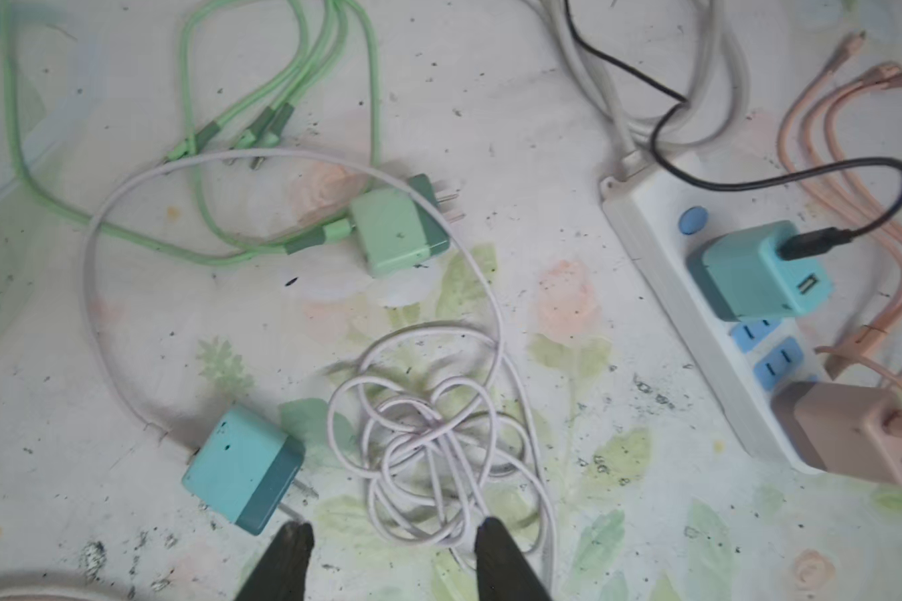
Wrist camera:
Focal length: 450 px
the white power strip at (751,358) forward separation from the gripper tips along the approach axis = 0.149 meters
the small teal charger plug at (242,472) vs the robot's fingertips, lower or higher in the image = higher
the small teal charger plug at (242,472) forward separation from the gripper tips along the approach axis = 0.095 meters
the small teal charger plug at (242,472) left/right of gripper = left
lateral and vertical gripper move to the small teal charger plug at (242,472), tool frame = left: 0.070 meters, down: 0.079 meters
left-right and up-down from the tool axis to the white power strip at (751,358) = right: 0.206 meters, down: 0.059 meters
